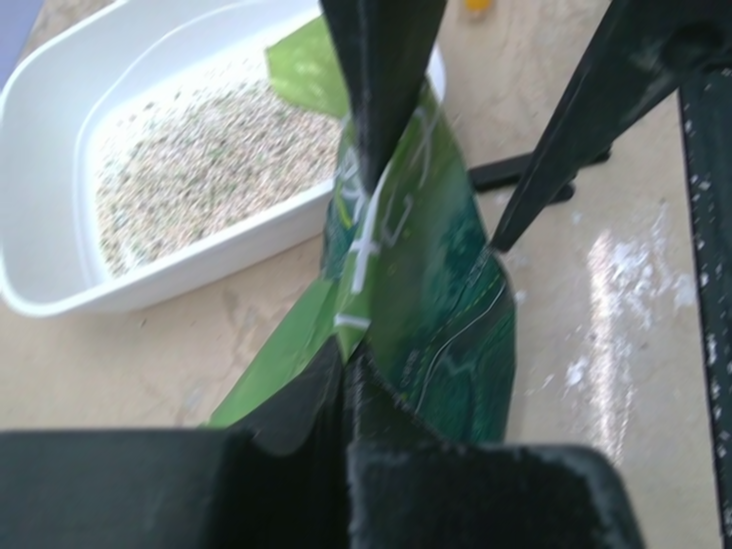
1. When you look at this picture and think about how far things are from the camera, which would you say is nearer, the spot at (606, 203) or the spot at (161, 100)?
The spot at (606, 203).
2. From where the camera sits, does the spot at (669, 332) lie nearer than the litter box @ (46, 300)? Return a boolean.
True
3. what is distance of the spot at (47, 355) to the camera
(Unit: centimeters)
38.7 centimetres.
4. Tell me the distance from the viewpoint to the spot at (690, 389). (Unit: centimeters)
26.4 centimetres.
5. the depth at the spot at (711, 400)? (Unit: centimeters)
25.7 centimetres.
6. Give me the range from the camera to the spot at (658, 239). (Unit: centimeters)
29.5 centimetres.
